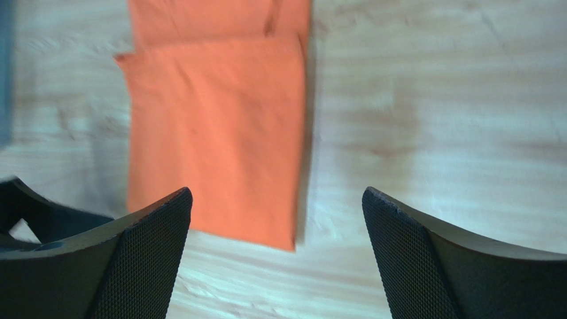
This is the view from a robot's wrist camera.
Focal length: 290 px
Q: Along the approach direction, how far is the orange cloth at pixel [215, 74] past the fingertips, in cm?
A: Approx. 17.3cm
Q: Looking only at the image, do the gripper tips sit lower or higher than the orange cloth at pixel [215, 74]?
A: Lower
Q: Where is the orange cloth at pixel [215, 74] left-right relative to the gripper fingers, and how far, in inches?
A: Left by 2.6in
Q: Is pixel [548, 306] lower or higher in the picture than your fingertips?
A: Lower
